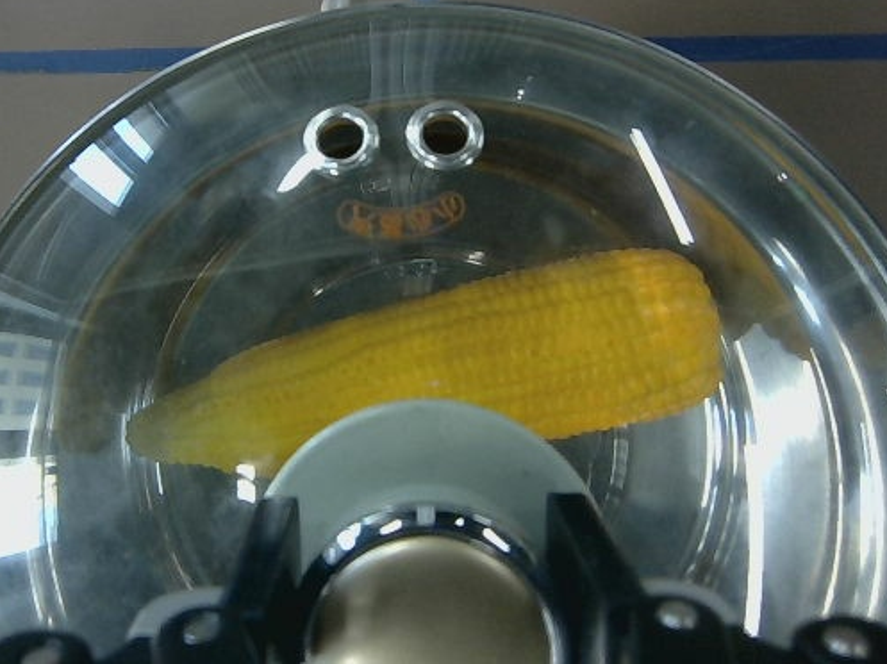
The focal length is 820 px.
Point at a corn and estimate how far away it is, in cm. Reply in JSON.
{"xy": [596, 341], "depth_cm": 22.8}
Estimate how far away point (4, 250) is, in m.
0.201
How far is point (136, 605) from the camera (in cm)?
23.8
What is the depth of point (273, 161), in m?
0.240
